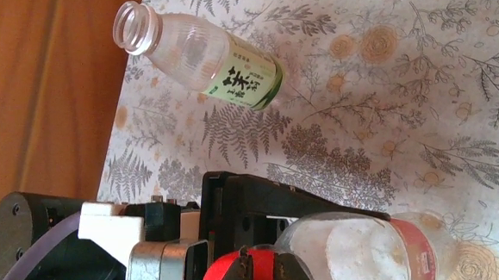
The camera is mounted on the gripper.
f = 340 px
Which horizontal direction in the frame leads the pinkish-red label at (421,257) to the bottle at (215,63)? left
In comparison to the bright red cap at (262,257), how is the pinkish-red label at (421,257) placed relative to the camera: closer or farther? farther
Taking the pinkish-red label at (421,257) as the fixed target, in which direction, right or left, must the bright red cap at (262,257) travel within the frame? right
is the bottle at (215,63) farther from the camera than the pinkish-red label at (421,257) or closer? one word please farther
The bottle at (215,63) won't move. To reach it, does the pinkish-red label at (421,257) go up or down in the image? up
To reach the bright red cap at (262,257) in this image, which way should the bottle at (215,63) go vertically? down
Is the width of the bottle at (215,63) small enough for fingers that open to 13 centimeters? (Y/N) Y
